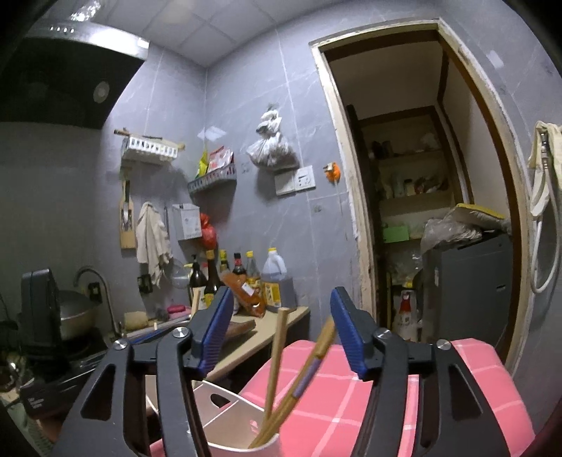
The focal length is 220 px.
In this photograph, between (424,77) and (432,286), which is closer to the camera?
(432,286)

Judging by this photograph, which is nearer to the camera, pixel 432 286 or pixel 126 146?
pixel 126 146

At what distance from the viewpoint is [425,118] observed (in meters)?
1.494

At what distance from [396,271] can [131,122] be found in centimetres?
220.2

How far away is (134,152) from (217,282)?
0.641 meters

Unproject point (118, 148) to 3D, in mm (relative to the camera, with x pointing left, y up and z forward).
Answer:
(696, 371, 687)

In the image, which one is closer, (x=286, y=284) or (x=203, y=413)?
(x=203, y=413)

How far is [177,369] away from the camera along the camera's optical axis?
0.061 metres

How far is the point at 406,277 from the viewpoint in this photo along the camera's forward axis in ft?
5.492

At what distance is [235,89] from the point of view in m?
1.010

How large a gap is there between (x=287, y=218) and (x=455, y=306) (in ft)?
3.155

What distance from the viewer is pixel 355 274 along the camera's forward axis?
2.406ft

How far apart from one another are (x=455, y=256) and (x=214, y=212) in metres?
1.247

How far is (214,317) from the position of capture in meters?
0.095

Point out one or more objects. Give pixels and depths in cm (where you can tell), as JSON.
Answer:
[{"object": "doorway", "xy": [422, 211], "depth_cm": 164.7}, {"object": "wok", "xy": [74, 313]}, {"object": "white cup", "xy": [242, 446]}]

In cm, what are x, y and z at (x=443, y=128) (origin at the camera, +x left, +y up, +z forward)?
(-149.6, 96.4, 135.3)

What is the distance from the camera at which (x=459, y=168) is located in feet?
4.297

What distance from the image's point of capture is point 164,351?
69 mm
